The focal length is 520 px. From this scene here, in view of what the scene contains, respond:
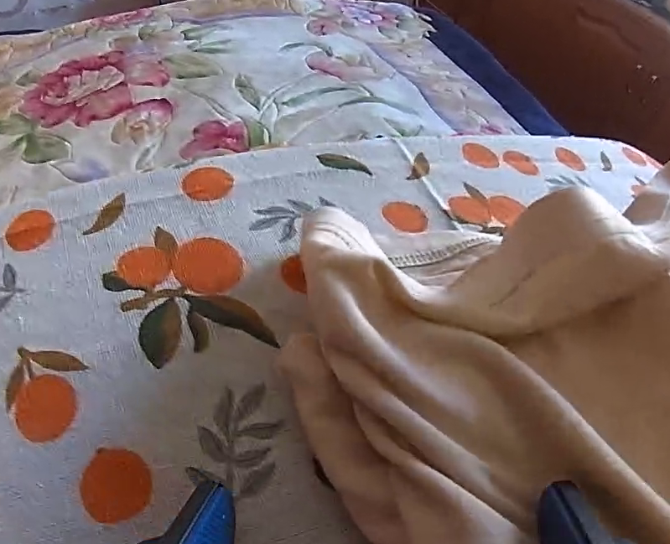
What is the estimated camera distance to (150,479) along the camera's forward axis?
0.121m

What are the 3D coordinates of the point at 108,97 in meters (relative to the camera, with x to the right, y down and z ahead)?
(-0.351, -0.282, 0.725)

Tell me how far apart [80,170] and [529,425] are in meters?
0.637

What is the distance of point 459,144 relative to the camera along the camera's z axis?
25.5cm

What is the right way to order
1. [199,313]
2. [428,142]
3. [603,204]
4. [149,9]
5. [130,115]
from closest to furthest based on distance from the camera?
[603,204] → [199,313] → [428,142] → [130,115] → [149,9]

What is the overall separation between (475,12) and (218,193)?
5.868ft

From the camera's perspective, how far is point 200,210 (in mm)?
191

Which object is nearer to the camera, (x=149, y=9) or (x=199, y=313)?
(x=199, y=313)

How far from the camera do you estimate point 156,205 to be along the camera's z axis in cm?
18.9

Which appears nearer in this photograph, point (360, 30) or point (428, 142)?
point (428, 142)

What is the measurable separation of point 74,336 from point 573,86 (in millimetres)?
1536

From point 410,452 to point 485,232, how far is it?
4.77 inches

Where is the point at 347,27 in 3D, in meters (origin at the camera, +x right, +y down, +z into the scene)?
(0.016, -0.541, 1.053)

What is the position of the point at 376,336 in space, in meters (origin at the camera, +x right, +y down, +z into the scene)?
(0.010, 0.016, 0.128)

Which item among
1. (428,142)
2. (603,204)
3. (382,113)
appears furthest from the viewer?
(382,113)

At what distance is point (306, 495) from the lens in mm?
125

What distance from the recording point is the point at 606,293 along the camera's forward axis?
12.7cm

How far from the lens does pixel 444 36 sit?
1120mm

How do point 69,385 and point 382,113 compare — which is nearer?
point 69,385

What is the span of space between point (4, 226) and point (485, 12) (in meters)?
1.800

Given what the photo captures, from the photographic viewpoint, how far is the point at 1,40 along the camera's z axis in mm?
885

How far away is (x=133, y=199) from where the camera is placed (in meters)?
0.190

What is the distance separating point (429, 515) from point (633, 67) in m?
1.440
